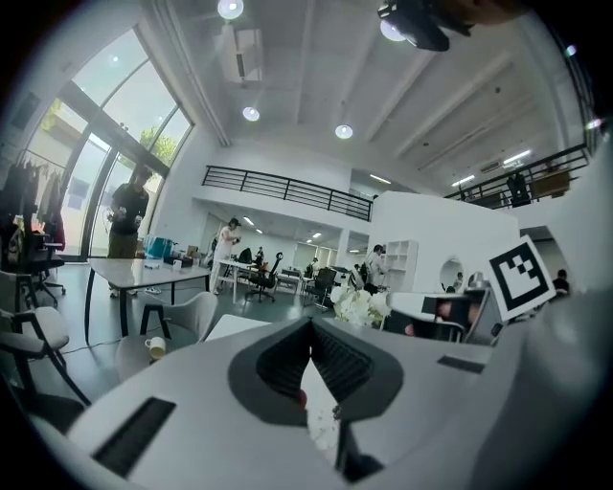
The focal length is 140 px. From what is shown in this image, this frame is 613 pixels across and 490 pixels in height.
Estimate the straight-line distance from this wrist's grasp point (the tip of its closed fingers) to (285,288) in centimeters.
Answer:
461.8

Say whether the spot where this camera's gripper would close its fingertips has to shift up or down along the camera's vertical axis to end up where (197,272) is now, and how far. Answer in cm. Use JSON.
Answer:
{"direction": "down", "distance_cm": 23.3}

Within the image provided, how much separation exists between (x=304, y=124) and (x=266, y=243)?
5545 mm

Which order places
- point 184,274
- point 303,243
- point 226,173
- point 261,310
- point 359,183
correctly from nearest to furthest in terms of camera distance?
point 184,274 < point 261,310 < point 226,173 < point 359,183 < point 303,243

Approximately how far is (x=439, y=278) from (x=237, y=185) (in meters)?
5.67

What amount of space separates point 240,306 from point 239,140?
5.47 metres

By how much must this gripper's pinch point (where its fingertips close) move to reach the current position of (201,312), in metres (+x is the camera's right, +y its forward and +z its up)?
(-0.584, 0.545, -0.316)

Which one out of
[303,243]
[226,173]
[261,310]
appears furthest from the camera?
[303,243]

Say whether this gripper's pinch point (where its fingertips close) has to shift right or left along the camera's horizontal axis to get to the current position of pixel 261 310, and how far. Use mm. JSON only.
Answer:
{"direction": "left", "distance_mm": 823}

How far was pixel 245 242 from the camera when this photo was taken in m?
7.10

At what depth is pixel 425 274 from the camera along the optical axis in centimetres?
218.4

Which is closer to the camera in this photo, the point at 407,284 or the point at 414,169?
the point at 407,284

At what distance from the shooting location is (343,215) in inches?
173.85

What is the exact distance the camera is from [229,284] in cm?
349.4

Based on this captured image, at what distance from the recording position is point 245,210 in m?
4.70

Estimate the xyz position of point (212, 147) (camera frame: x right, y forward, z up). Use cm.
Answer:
(-332.1, 400.5, 348.3)

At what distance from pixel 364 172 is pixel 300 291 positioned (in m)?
4.81

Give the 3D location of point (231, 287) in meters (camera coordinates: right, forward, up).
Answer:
(-1.883, 3.338, -1.058)

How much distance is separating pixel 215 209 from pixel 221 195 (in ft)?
4.50

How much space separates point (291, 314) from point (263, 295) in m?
1.00

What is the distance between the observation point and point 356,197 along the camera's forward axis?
456.2 cm

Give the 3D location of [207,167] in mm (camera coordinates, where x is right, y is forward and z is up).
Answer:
(-3473, 4150, 2754)

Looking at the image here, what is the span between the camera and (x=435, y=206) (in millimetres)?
2172

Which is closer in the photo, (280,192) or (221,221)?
(280,192)

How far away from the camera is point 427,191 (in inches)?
191.60

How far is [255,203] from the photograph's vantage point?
4.19 meters
